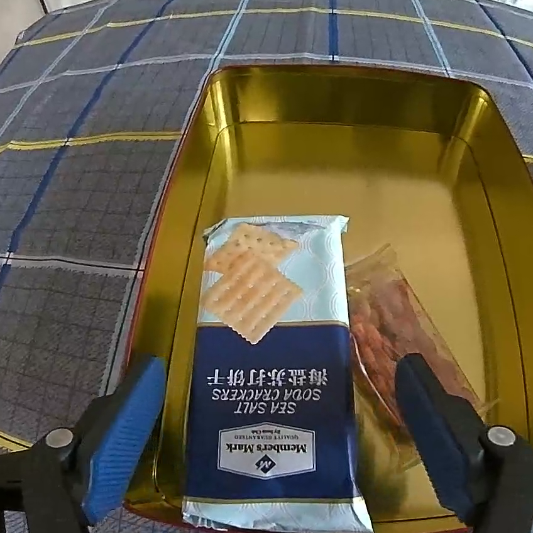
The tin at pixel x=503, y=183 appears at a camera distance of 19.3 cm.
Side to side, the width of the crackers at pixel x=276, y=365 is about 5.2 cm.
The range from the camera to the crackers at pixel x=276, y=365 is 12.2 cm.
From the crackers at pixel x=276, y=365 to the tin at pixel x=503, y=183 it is 16.6 cm.
